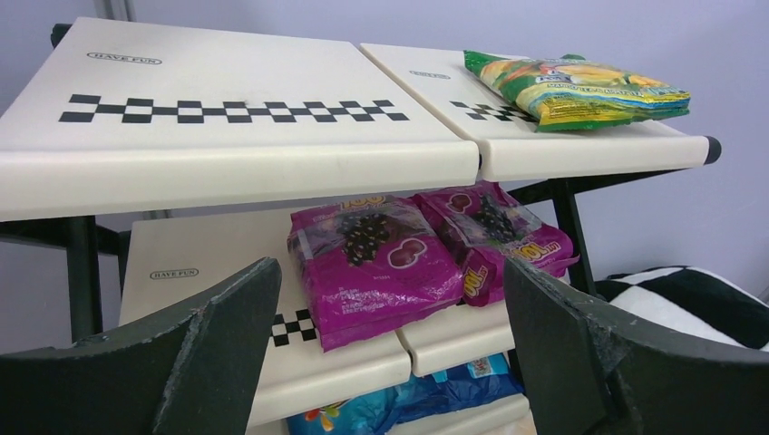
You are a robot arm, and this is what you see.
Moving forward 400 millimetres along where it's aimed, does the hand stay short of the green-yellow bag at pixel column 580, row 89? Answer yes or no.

no

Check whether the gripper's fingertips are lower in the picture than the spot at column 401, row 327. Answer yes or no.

no

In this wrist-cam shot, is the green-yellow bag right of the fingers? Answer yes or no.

yes

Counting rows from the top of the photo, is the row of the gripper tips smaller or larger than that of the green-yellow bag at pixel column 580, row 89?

larger

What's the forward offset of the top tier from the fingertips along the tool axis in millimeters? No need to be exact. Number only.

95

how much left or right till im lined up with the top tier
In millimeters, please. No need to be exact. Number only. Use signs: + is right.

-89

